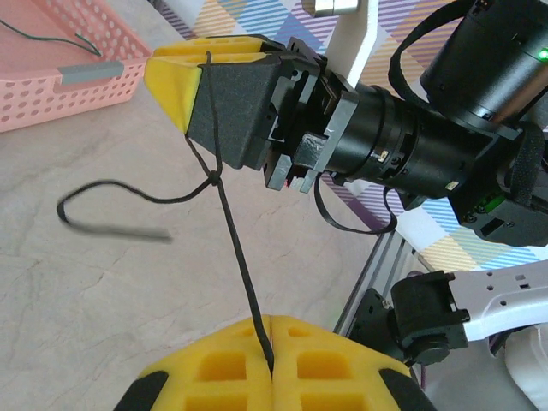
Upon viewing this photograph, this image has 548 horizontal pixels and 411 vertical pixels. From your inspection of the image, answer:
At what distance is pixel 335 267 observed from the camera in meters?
0.53

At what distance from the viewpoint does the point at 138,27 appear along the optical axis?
61.2 centimetres

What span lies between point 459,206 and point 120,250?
1.022 ft

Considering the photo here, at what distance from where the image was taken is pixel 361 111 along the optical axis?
0.18 meters

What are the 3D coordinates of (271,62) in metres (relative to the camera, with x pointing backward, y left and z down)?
(-0.156, -0.001, -0.067)

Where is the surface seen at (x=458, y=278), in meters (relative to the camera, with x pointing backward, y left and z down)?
(-0.371, -0.211, 0.080)

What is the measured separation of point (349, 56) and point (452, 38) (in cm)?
5.8

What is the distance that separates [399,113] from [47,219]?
1.072 feet

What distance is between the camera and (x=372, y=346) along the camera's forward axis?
1.346ft

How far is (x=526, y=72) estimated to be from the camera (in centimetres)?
15.5

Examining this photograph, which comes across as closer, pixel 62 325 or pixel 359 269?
pixel 62 325

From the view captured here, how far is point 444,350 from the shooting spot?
353 mm

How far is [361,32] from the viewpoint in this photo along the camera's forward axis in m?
0.16

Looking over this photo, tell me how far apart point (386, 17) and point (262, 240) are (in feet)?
1.43

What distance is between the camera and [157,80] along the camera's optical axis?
16.8cm

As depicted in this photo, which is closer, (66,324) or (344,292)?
(66,324)

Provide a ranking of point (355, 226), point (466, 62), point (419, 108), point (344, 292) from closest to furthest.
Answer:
point (466, 62) < point (419, 108) < point (344, 292) < point (355, 226)
